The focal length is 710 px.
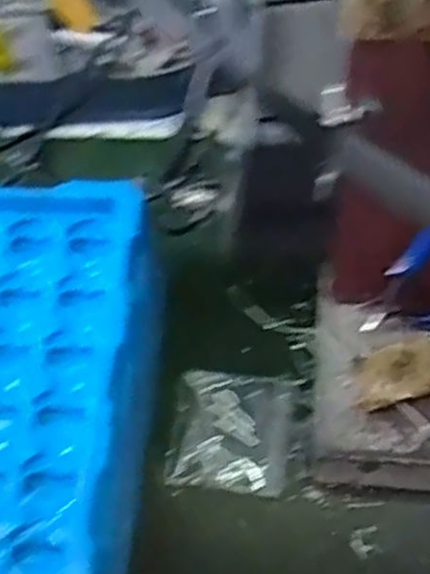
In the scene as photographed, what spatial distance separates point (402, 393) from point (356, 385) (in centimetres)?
2.7

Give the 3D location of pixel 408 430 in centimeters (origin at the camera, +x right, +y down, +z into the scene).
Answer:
(10.4, 7.7, 37.3)

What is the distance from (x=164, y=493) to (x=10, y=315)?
141mm

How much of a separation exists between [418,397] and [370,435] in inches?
1.36

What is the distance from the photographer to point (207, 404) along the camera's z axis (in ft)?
1.459

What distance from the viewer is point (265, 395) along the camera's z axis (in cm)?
44.3

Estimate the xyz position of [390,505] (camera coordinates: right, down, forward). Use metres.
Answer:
(0.103, 0.128, 0.398)

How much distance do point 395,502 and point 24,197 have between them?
300mm

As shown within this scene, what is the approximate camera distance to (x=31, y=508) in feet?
1.192

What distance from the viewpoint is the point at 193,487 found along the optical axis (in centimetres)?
41.6

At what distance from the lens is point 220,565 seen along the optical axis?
396 millimetres

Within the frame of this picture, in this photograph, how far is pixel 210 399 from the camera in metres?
0.447

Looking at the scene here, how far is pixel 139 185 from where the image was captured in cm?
46.1

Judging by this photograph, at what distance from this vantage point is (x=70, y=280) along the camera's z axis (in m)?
0.443

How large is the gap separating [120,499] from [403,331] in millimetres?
188

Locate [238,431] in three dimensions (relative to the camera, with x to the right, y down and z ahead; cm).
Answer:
(1.4, 9.0, 43.1)

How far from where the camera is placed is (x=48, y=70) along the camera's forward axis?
1.830ft

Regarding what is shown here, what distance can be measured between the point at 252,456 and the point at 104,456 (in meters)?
0.102
